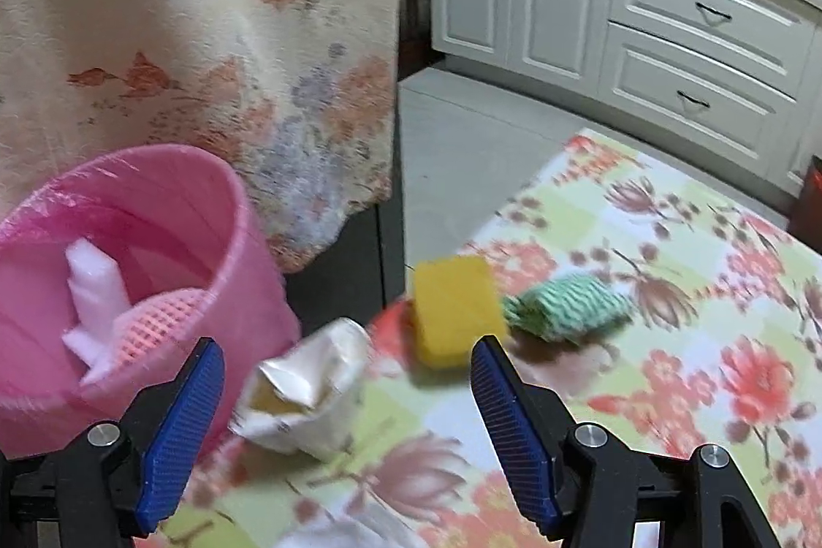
Of two statements, 'the pink bin near (167,211) is left of the centre' and 'the pink bin near (167,211) is right of the centre', which is false, the first or the second?
[1] the second [2] the first
1
For someone standing behind the camera and looking the same way, is the pink bin near (167,211) to their right or left?
[1] right [2] left
2
If the photo were rotated 180 degrees, would the yellow sponge be to the left or right of the white tissue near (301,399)?
[1] left [2] right
1
If a cloth were dragged sideways across the view toward the right, which would be the final one it met, the yellow sponge or the white tissue?
[1] the yellow sponge [2] the white tissue
1
